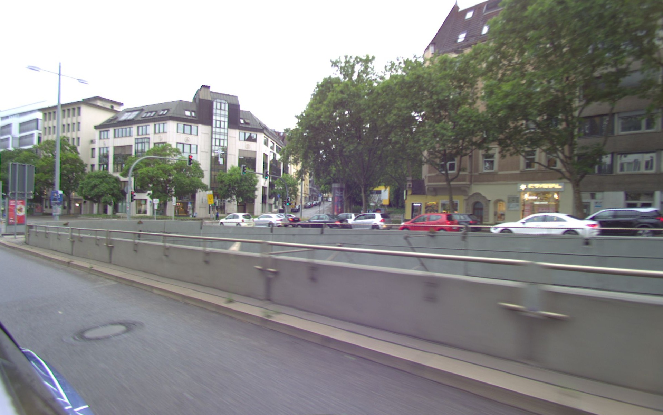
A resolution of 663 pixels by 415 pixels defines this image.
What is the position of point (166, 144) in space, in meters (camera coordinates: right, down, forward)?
(-29.92, -11.34, 64.48)

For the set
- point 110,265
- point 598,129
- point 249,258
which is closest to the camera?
point 110,265

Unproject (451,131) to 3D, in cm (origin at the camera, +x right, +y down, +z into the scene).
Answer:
(868, -506, 2400)

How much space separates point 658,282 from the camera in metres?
9.00

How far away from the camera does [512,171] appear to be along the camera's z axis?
31632 mm

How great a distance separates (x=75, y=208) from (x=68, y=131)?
677 inches

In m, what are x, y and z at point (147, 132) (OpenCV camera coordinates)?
(-34.92, -14.00, 67.42)

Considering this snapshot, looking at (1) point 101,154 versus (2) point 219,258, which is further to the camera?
(1) point 101,154

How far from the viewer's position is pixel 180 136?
215 ft

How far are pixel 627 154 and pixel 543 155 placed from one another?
5.50 meters

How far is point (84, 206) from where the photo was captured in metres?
76.0

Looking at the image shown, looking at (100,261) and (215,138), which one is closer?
(100,261)

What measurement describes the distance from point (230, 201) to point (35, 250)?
2223 inches

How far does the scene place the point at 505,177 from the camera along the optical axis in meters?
32.1

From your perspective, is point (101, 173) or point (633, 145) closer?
point (633, 145)

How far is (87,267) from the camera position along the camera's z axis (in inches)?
348

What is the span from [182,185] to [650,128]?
54350 millimetres

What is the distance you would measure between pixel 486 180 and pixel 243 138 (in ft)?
178

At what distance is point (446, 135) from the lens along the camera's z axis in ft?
78.8

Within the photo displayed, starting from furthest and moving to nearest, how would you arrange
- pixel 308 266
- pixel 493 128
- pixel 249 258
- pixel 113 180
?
pixel 113 180 → pixel 493 128 → pixel 249 258 → pixel 308 266

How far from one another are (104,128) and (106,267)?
7833 centimetres

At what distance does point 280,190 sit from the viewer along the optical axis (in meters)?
78.3

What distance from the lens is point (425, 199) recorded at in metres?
37.4
